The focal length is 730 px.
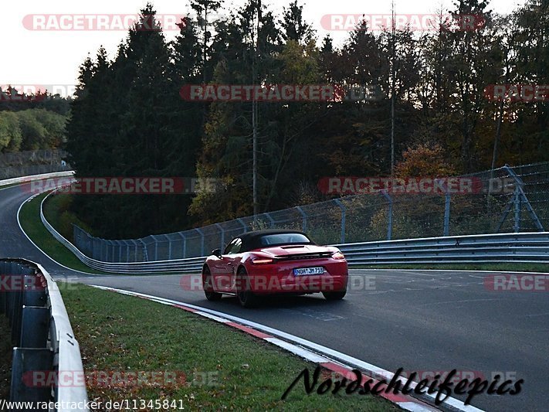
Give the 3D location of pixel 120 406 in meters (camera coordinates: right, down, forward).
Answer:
(-1.15, 1.50, 5.48)

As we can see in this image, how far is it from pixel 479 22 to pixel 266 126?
17.0m

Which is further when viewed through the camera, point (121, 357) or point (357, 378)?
point (121, 357)

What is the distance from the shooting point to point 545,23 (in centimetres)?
3634

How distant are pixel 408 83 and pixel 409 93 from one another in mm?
1140

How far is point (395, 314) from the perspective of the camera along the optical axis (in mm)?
10367

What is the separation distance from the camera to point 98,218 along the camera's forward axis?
74523 millimetres

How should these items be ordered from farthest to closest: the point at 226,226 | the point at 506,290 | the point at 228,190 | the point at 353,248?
the point at 228,190
the point at 226,226
the point at 353,248
the point at 506,290

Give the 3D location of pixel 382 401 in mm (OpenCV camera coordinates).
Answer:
(824, 1490, 5590)

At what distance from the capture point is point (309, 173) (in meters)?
58.6

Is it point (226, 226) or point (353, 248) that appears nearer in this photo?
point (353, 248)

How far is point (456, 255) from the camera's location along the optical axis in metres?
18.6

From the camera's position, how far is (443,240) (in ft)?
63.4

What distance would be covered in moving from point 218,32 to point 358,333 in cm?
5962

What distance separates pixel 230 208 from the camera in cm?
5520

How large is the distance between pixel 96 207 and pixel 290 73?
29.1m

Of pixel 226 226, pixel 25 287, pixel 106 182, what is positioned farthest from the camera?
pixel 106 182

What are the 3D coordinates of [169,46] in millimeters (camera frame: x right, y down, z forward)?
(-10542, -15967, 73676)

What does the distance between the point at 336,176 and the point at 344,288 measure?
45327 millimetres

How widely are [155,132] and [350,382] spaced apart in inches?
2700

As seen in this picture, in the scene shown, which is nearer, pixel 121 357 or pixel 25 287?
pixel 121 357

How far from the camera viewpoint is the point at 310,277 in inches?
463

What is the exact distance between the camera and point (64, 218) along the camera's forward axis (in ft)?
260
